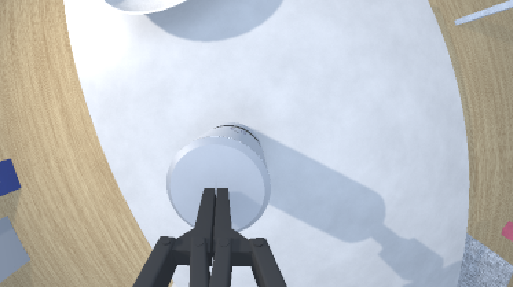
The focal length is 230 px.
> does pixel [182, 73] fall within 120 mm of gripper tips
no
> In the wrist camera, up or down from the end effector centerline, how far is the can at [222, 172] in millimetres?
Move 12 mm up.
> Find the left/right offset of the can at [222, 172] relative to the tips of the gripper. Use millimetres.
Close to 3 mm right.
